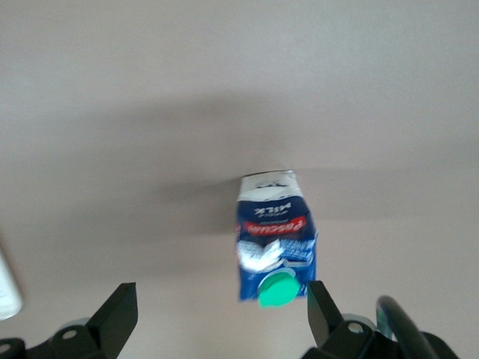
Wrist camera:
Q1. How wide do my fingers need to spread to hold the carton at (273,239), in centimetres?
A1. Around 6.7 cm

